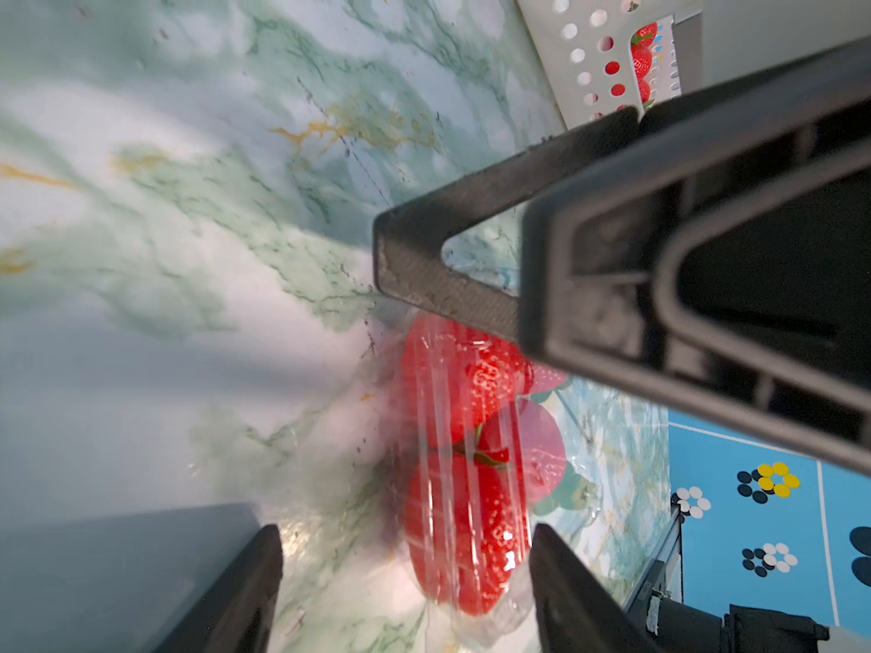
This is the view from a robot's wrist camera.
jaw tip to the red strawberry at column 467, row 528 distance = 27 millimetres.
